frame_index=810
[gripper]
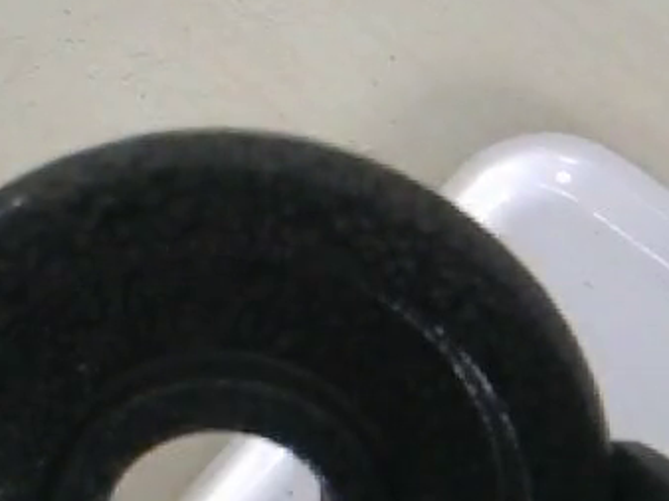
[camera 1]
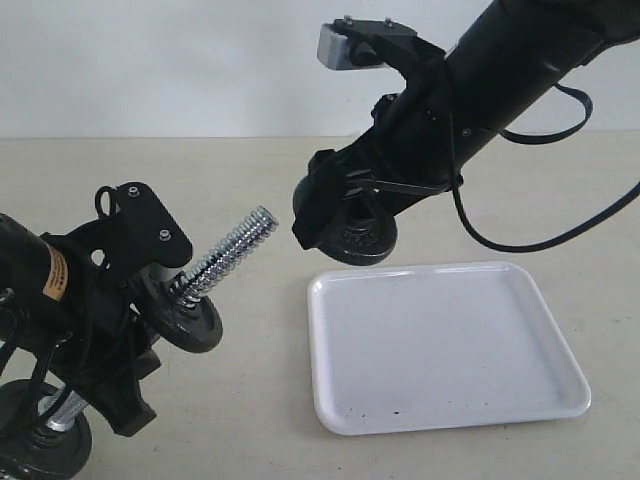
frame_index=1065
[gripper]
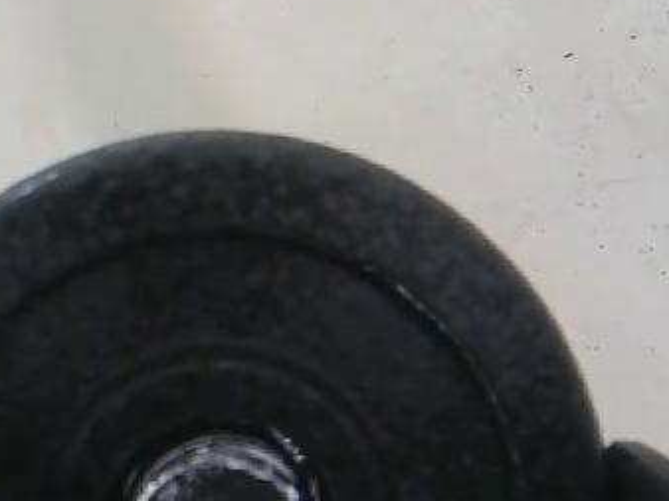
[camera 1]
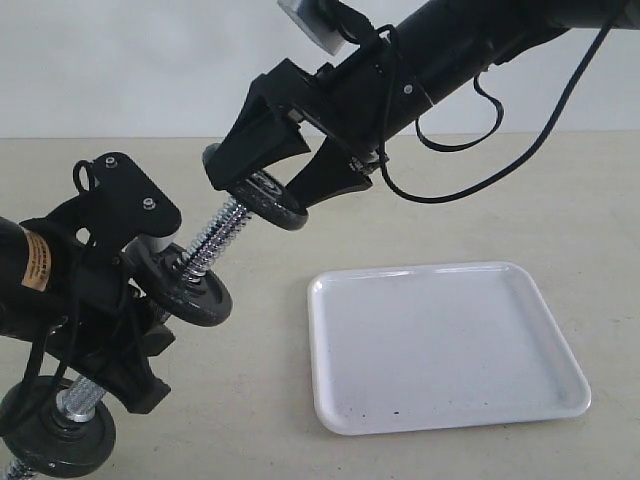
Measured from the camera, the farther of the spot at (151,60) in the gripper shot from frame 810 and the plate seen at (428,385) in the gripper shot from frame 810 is the spot at (151,60) in the gripper shot from frame 810.
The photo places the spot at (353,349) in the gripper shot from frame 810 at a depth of 9.3 centimeters.
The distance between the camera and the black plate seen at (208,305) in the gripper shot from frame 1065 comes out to 9.2 centimeters.
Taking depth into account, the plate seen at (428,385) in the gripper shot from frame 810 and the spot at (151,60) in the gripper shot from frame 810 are 26.3 centimeters apart.
